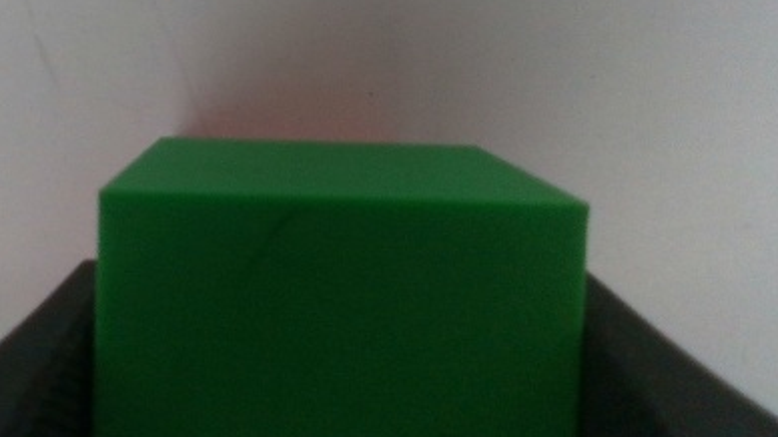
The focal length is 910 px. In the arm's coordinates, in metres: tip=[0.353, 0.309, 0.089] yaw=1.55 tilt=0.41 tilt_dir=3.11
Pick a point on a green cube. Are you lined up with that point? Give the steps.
Green cube: pixel (337, 289)
Where the gripper would land: (319, 338)
Offset right in the image: about 0.001 m
Offset up in the image: about 0.009 m
Image right, in the arm's axes = (cos(yaw), sin(yaw)) = (cos(1.55), sin(1.55)) = (0.021, 1.000)
Image up, in the arm's axes = (-sin(yaw), cos(yaw)) = (-1.000, 0.021)
Move = offset right * image right + offset up * image up = 0.001 * (0.021, 1.000) + 0.009 * (-1.000, 0.021) = (-0.009, 0.001) m
New position = tip + move = (0.353, 0.309) + (-0.009, 0.001) = (0.344, 0.310) m
Distance to move = sqrt((-0.009)^2 + 0.001^2) = 0.009 m
Lined up (within 0.02 m)? 0.009 < 0.02, so yes
